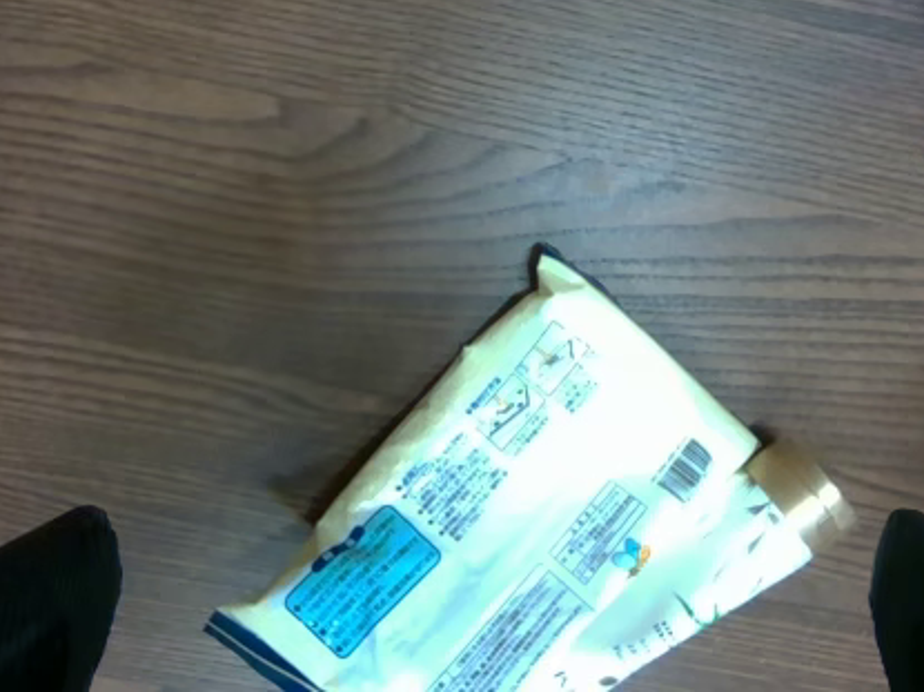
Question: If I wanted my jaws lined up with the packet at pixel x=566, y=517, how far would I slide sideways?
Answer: Right by 3.6 cm.

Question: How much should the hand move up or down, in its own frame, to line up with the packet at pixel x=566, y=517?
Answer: Down by 15.0 cm.

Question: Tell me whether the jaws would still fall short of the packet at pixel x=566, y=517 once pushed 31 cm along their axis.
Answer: Nope.

